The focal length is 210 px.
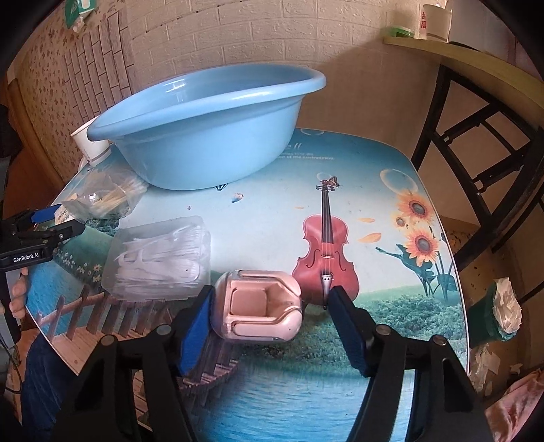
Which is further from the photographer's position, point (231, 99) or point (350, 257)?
point (350, 257)

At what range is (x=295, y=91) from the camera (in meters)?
0.11

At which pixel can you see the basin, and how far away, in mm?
(204,129), 127 mm

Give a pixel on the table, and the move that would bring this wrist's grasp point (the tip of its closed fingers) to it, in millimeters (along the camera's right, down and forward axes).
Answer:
[340,170], offset (73, -106, 83)

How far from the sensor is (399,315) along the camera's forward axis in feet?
0.38

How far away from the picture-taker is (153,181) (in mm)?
177

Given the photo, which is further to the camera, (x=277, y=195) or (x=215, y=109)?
(x=277, y=195)

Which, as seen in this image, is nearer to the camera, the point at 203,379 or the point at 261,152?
the point at 203,379

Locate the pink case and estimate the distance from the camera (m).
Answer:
[258,309], 0.105 m

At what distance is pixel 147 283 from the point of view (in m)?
0.11

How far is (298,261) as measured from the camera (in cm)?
14.5

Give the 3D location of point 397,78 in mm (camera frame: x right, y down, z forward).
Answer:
(391, -483, 421)

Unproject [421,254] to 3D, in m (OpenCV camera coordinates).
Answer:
(0.126, 0.018, 0.143)

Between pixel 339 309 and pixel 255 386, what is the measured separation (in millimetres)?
64

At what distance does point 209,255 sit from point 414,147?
800 mm

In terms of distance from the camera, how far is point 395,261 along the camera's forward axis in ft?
0.46

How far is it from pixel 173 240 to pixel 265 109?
116mm

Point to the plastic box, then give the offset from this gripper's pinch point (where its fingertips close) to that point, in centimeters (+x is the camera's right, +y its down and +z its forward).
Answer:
[160, 255], offset (-7.7, -2.2, -0.3)

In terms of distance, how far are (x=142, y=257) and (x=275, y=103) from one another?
14.8 cm

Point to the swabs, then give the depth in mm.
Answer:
(109,197), 167 mm

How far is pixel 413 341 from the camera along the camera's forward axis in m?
0.06

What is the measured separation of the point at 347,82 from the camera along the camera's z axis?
494 mm
